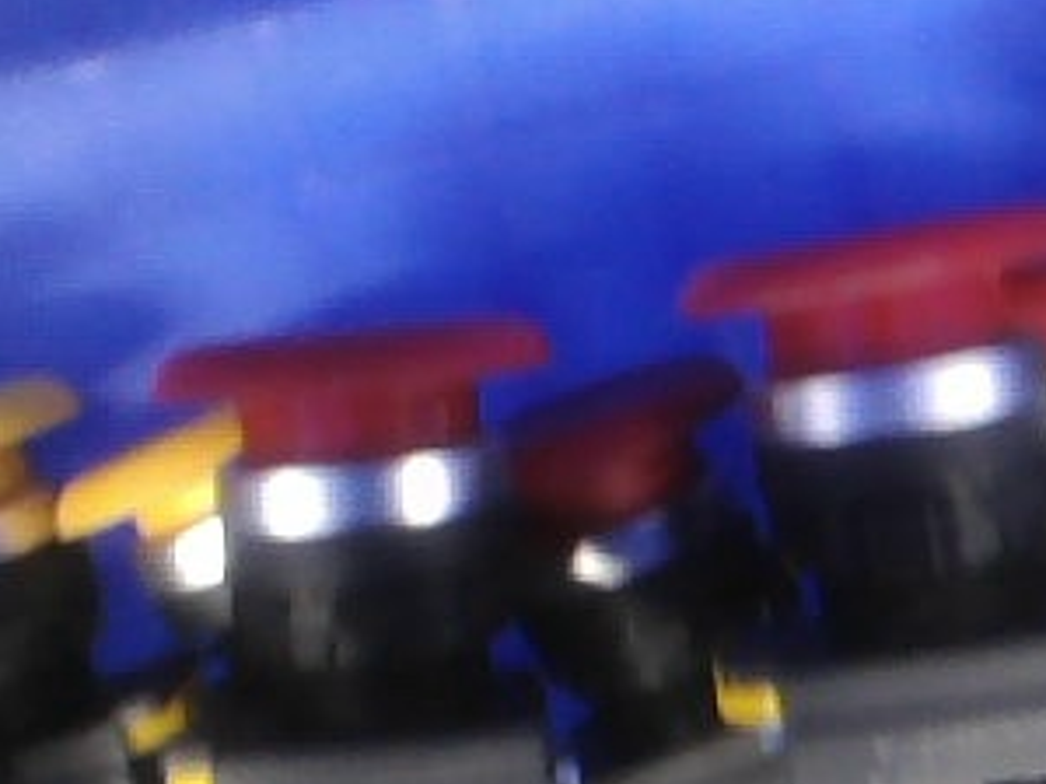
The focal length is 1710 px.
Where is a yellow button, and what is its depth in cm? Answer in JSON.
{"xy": [162, 484], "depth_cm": 18.3}
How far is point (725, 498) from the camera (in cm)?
18.9
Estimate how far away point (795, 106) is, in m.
0.20
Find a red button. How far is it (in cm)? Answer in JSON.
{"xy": [606, 449], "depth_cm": 17.9}
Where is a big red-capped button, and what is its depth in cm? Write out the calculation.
Pixel: (911, 292)
Endpoints: (879, 231), (905, 362)
Apparent span = sqrt((905 - 879)**2 + (362 - 231)**2) = 134 px
Real span ~ 1.2 cm
Distance from the camera = focal length * real span / apparent span = 1710 * 1.2 / 134 = 15.3 cm
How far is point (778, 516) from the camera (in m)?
0.17
